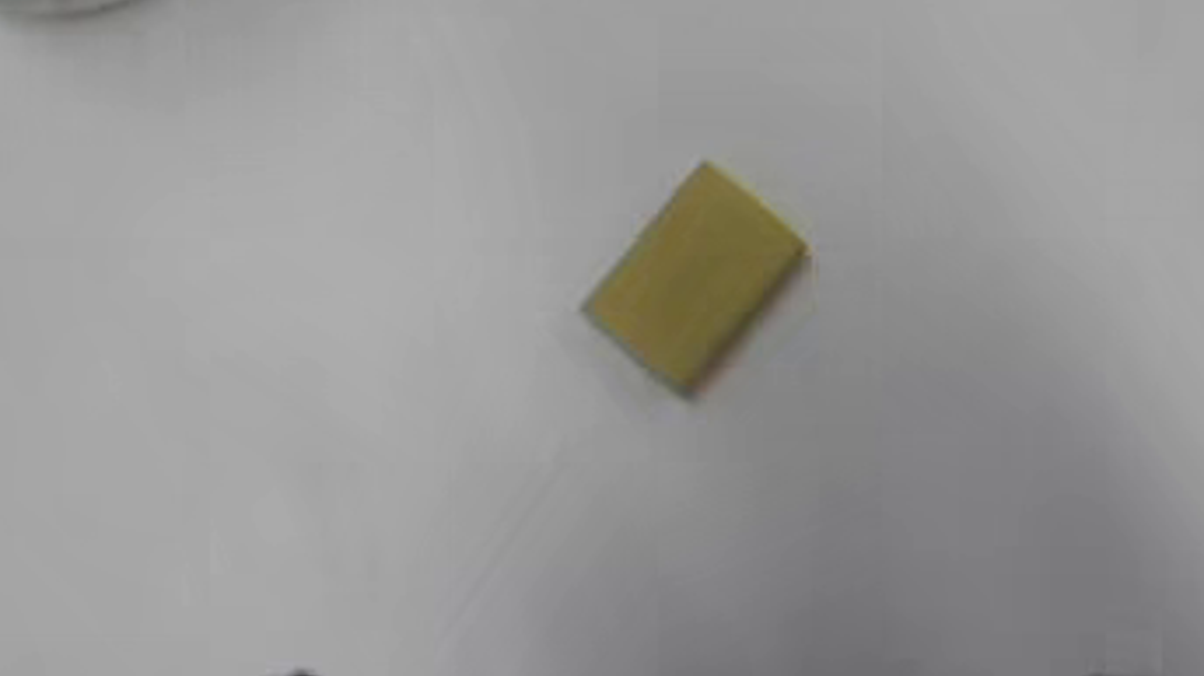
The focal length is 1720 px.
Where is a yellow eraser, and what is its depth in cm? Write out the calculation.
Location: (694, 278)
Endpoints: (630, 360), (762, 201)
Apparent span = sqrt((762 - 630)**2 + (360 - 201)**2) = 207 px
True span ~ 3.2 cm
Distance from the camera = focal length * true span / apparent span = 1720 * 3.2 / 207 = 26.6 cm
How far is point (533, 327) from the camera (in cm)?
27.8
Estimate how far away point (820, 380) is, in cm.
27.6
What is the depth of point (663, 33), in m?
0.282
